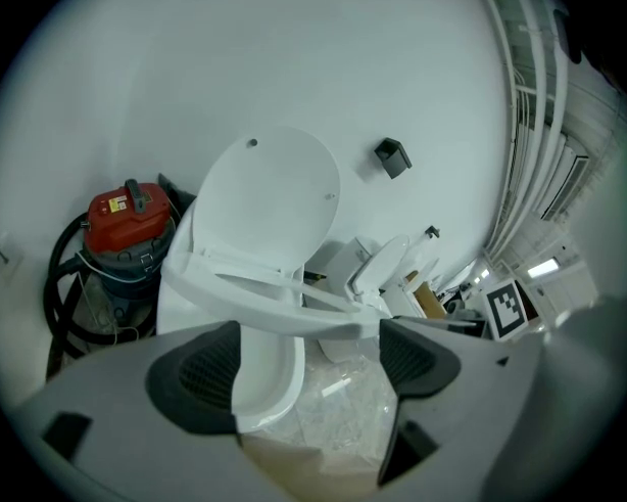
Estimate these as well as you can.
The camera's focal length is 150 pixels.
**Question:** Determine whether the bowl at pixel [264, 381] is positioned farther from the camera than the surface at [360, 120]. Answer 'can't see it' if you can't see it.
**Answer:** no

